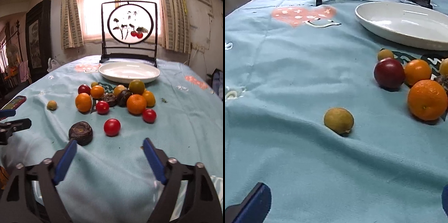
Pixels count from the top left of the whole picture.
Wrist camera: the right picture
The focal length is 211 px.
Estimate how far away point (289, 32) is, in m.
0.37
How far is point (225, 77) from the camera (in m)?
0.26
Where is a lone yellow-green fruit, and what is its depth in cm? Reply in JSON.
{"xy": [338, 120], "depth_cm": 19.6}
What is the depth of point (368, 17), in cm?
43.1
